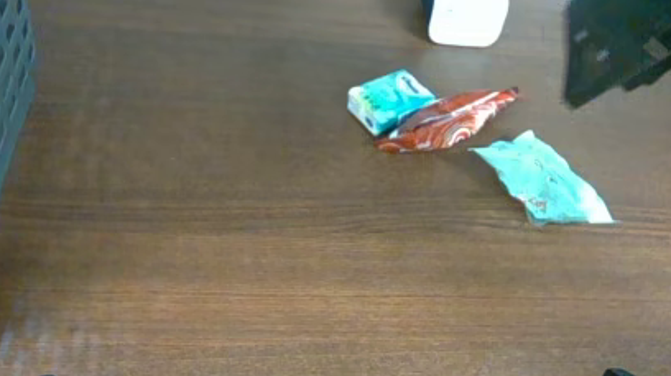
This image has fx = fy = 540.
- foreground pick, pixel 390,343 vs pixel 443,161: Pixel 390,343
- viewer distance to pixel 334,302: 41.2 centimeters
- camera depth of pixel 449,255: 45.6 centimeters
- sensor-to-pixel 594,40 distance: 37.5 centimeters
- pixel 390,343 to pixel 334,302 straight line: 5.3 centimeters
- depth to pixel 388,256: 44.7 centimeters
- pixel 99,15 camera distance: 60.6 centimeters
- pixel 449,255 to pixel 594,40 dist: 19.8 centimeters
